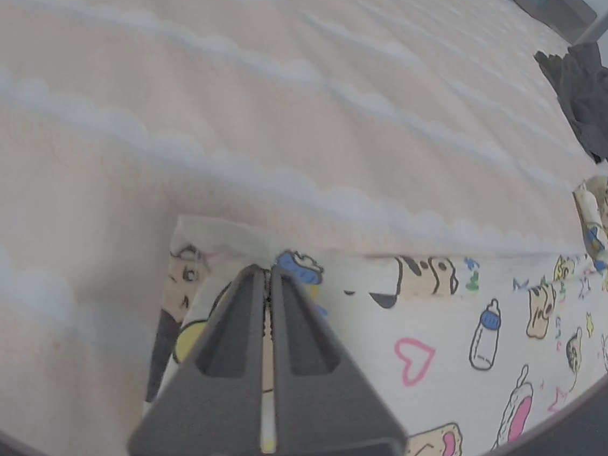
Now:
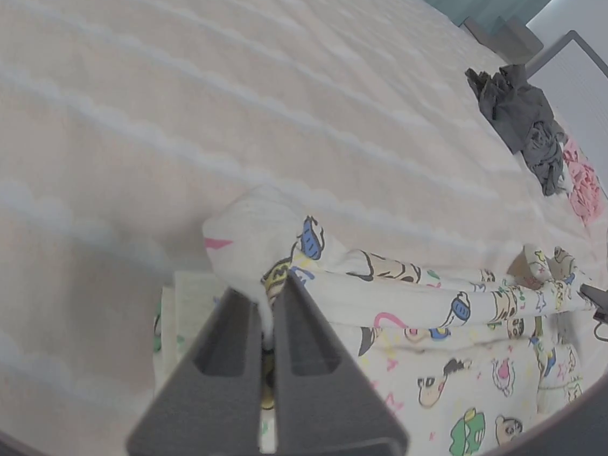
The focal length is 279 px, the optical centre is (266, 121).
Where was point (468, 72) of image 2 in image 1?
[537, 56]
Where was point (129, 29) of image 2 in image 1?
[36, 65]
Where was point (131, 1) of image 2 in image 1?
[53, 15]
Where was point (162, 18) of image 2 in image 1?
[97, 35]
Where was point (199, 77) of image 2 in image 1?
[143, 147]
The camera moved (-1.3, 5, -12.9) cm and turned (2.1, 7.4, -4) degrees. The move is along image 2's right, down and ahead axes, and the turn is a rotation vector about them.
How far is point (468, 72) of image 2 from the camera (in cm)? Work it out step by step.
Same point in image 1: (537, 56)
Lens distortion: too large to triangulate
Depth by eye ≈ 67.8 cm
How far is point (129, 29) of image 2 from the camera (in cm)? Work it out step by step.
Same point in image 1: (36, 65)
Lens distortion: too large to triangulate
Depth by eye ≈ 23.9 cm
